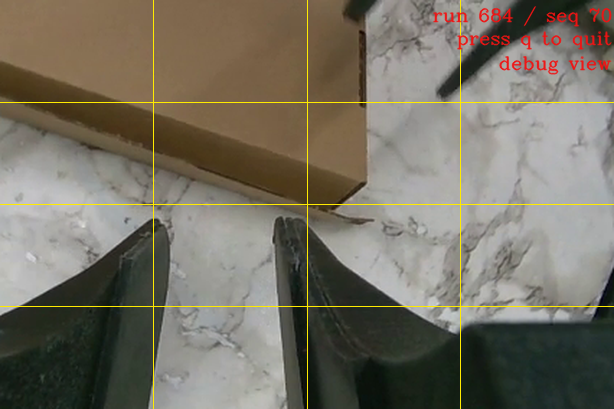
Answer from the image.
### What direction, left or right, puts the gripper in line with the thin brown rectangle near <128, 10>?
Left.

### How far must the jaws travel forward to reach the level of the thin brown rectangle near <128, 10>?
Approximately 11.4 cm.

